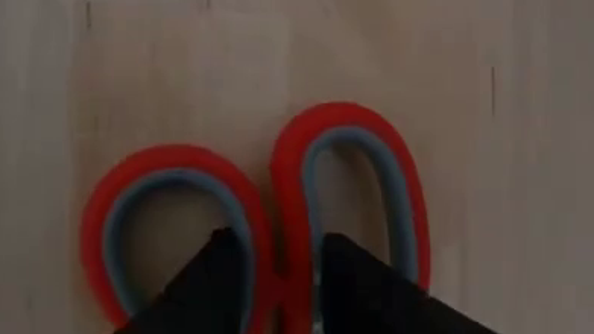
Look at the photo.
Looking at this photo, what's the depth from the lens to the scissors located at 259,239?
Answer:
The scissors located at 259,239 sit about 9.6 centimetres away.
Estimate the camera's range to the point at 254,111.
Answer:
Estimated at 10.0 centimetres.
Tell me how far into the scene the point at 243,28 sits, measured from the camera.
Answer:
Close to 9.8 centimetres.
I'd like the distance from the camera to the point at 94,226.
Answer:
9.0 centimetres or so.
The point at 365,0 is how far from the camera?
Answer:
The point at 365,0 sits about 10.5 centimetres away.
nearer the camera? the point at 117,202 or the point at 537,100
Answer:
The point at 117,202, it seems.
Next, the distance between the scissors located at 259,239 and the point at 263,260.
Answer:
Looks like 0.4 centimetres.
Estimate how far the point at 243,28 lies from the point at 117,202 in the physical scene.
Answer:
The distance is about 4.2 centimetres.
